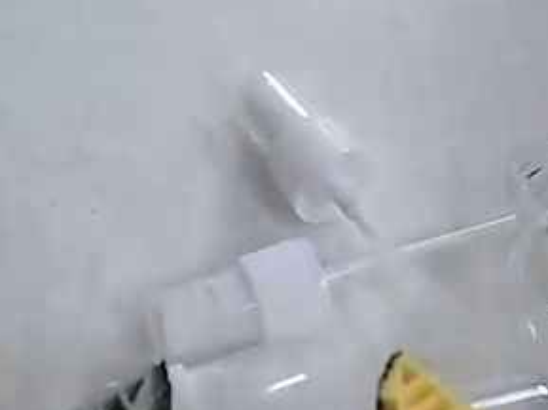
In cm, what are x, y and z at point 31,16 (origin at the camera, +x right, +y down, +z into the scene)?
(-7.9, -6.2, 27.8)

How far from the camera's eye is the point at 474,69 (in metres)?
0.257

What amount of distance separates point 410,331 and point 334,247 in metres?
0.030

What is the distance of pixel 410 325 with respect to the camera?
0.210 meters

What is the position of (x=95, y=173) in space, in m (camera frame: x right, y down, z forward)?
(-0.051, -0.009, 0.241)

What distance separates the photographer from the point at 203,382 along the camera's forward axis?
7.95 inches

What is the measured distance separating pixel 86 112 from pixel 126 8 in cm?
4.5

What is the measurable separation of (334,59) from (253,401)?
4.39 inches

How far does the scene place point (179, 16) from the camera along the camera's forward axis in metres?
0.275

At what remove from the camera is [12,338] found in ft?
0.697

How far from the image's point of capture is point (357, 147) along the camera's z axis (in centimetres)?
24.2

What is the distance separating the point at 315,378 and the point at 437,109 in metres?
0.090

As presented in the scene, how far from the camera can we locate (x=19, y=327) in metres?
0.214

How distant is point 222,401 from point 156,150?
0.079m

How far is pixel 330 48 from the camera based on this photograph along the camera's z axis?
0.264m

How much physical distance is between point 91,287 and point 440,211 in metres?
0.094

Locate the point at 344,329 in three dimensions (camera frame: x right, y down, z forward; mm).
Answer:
(17, 30, 210)

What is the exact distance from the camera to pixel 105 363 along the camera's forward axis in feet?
0.681
